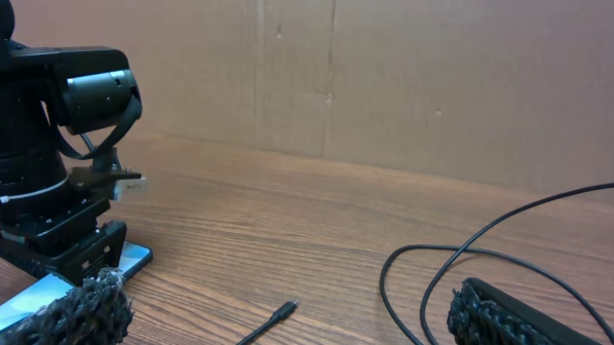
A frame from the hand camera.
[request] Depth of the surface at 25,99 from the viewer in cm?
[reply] 24.5 cm.
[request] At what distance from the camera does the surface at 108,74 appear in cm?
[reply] 27.8 cm.
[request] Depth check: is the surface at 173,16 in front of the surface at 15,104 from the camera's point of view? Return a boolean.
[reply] False
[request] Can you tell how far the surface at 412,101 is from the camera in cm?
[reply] 57.3 cm.
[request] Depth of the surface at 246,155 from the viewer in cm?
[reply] 66.6 cm.
